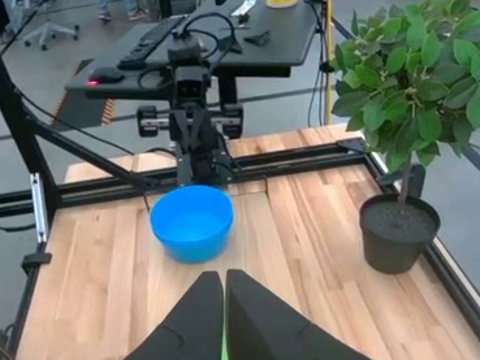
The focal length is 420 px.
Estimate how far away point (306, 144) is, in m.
1.034
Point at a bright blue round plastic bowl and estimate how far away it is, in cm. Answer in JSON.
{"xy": [191, 215], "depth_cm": 64.5}
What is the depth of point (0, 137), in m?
3.077
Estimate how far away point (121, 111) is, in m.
3.092
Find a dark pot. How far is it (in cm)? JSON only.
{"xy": [400, 226], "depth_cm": 68.6}
